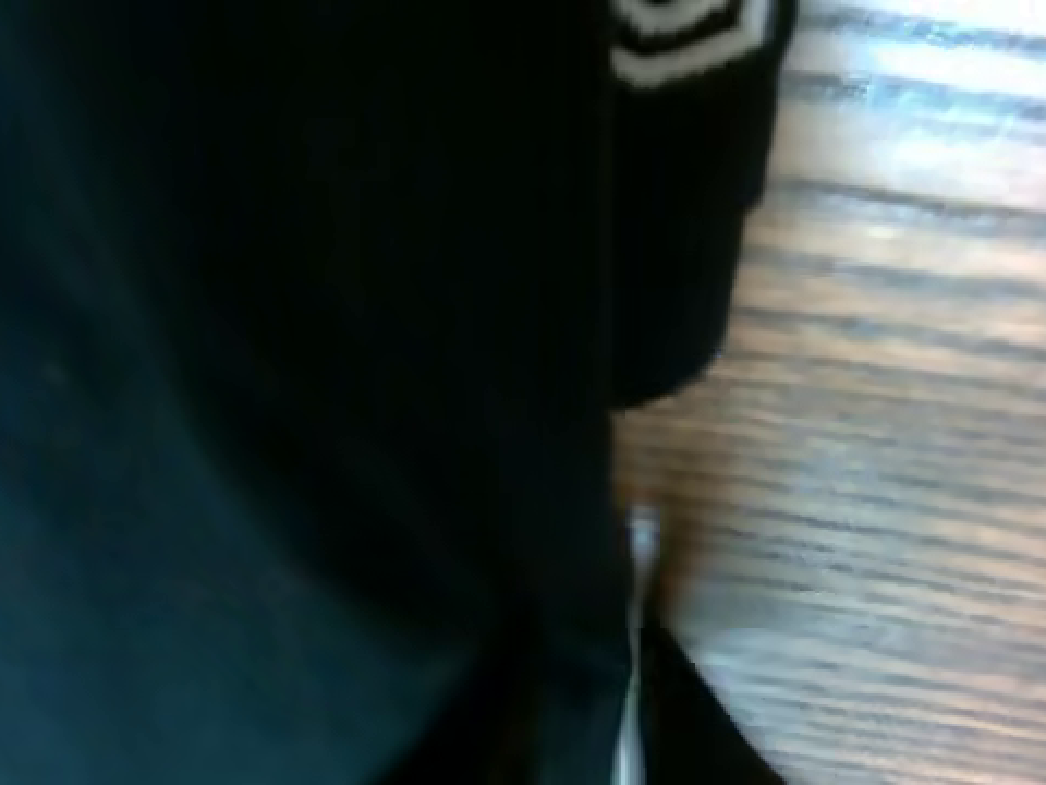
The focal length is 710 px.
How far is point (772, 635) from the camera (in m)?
0.095
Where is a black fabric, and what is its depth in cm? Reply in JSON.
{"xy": [264, 380], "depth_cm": 8.1}
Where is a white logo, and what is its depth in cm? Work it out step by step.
Pixel: (670, 64)
Opposite edges: (617, 44), (763, 44)
Span in the image = 763 - 617 = 146 px
Physical span ≈ 1.3 cm
Depth = focal length * physical span / span in the image = 710 * 1.3 / 146 = 6.3 cm
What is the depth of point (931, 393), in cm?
7.7
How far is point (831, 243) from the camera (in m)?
0.071
